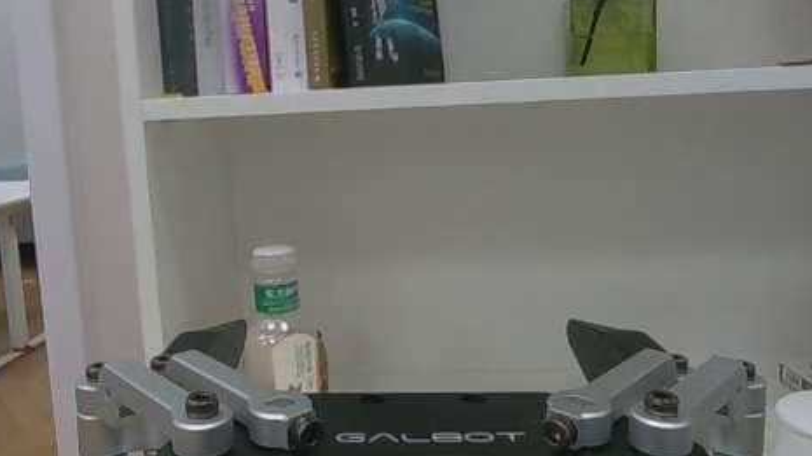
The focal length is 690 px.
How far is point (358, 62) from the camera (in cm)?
61.8
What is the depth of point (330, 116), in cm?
82.0
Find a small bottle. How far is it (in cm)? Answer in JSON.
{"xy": [620, 44], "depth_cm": 74.9}
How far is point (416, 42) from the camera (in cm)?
71.9
